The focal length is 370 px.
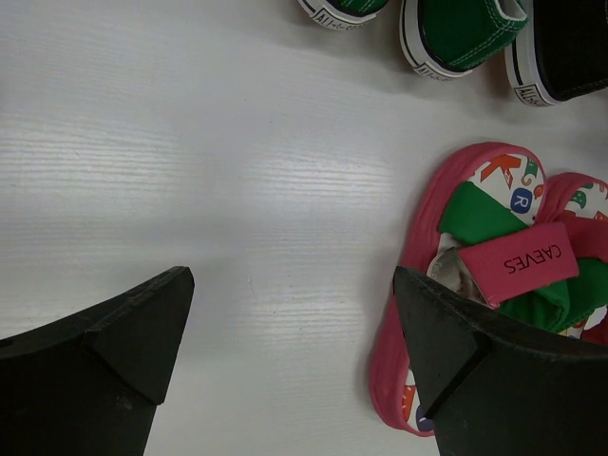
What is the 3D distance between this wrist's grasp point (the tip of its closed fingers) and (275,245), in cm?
12.6

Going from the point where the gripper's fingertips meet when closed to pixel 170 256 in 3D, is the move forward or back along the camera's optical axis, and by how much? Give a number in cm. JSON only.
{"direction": "forward", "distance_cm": 10.0}

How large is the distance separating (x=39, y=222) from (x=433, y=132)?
29.4 cm

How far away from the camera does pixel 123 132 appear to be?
9.21 inches

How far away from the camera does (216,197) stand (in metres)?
0.257

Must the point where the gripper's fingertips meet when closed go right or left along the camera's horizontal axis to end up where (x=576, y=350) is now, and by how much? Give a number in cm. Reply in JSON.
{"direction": "right", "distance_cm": 5.4}

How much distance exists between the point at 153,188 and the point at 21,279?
3.72 inches

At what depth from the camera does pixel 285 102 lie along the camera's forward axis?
26.7cm

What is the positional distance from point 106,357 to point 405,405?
0.818 ft

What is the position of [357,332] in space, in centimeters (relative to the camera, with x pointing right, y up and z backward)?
(4.2, -8.1, -30.3)

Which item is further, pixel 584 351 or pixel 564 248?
pixel 564 248

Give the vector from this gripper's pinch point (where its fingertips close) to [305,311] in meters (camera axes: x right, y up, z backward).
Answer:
(0.005, -0.043, -0.137)

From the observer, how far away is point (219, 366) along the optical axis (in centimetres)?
26.7

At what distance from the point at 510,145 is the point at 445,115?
5.9cm

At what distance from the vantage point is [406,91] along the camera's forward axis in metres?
0.300

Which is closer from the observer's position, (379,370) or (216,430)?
(216,430)

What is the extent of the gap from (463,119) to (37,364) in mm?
338

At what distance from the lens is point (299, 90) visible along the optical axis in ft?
0.887

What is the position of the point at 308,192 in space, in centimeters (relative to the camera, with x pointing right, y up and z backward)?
(0.1, 3.1, -27.9)

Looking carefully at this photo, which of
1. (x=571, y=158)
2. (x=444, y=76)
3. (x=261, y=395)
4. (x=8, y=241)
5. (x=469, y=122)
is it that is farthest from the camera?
(x=571, y=158)

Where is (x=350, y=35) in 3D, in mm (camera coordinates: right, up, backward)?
(33, 150, -280)

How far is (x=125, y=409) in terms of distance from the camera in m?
0.097

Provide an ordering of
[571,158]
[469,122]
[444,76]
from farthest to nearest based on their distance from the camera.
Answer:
[571,158], [469,122], [444,76]

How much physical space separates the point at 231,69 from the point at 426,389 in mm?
229

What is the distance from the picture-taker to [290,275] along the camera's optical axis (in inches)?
11.01

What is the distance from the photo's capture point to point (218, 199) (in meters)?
0.257

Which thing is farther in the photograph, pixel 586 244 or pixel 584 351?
pixel 586 244
